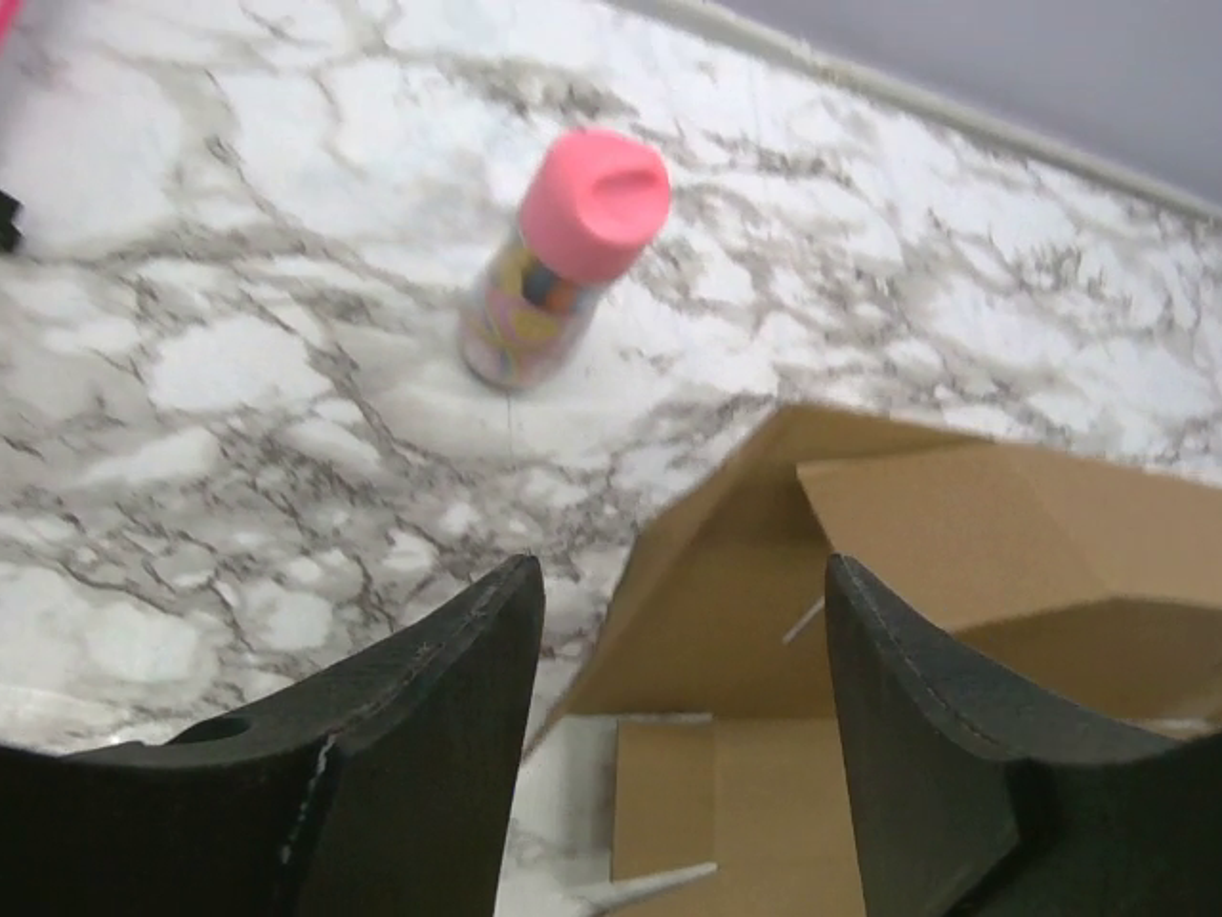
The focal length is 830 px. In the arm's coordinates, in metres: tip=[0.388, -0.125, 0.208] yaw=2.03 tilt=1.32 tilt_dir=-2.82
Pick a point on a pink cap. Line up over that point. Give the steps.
Pink cap: pixel (592, 214)
Where the gripper would land: (454, 707)
Gap right in the image ≈ -0.001 m
Gap up in the image ≈ 0.130 m
Image right, in the arm's axes = (cos(yaw), sin(yaw)) = (cos(2.03), sin(2.03)) = (-0.443, 0.896)
Image up, in the arm's axes = (-sin(yaw), cos(yaw)) = (-0.896, -0.443)
Move = gap right × image right + gap up × image up = -0.001 × (-0.443, 0.896) + 0.130 × (-0.896, -0.443) = (-0.116, -0.058) m
New position = tip + move = (0.388, -0.125) + (-0.116, -0.058) = (0.272, -0.183) m
Distance to move = √((-0.116)² + (-0.058)²) = 0.130 m
Already lined up (within 0.02 m)? 0.130 ≥ 0.02, so no
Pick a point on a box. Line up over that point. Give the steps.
Box: pixel (1167, 593)
Where the gripper would land: (454, 707)
Gap right in the image ≈ 0.128 m
Gap up in the image ≈ 0.010 m
Image right, in the arm's axes = (cos(yaw), sin(yaw)) = (cos(2.03), sin(2.03)) = (-0.443, 0.896)
Image up, in the arm's axes = (-sin(yaw), cos(yaw)) = (-0.896, -0.443)
Move = gap right × image right + gap up × image up = 0.128 × (-0.443, 0.896) + 0.010 × (-0.896, -0.443) = (-0.066, 0.110) m
New position = tip + move = (0.388, -0.125) + (-0.066, 0.110) = (0.322, -0.015) m
Distance to move = √((-0.066)² + 0.110²) = 0.128 m
Already lined up (within 0.02 m)? 0.128 ≥ 0.02, so no
